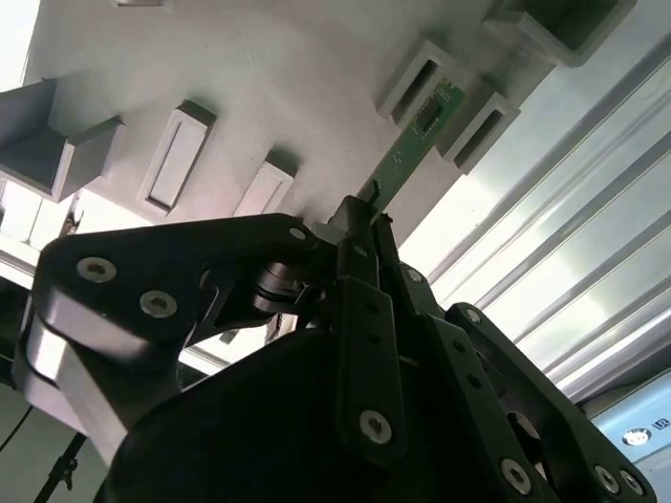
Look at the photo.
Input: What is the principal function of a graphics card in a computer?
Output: A graphics card processes and renders images for output to a display.
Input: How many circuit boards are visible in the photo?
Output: One circuit board is visible.
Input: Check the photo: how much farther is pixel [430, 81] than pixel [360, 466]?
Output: 11.4 cm.
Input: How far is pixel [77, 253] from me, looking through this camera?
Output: 7.6 cm.
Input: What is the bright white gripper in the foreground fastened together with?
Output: The gripper is black rather than white, and round metal screws are visible on it.
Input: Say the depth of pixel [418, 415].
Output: 8.1 cm.
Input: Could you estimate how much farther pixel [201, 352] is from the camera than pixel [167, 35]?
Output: 11.9 cm.
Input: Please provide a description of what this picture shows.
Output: A black mechanical gripper holds a narrow green circuit board in front of a grey surface fitted with several raised, slotted holders, with ridged metal profiles to the right.
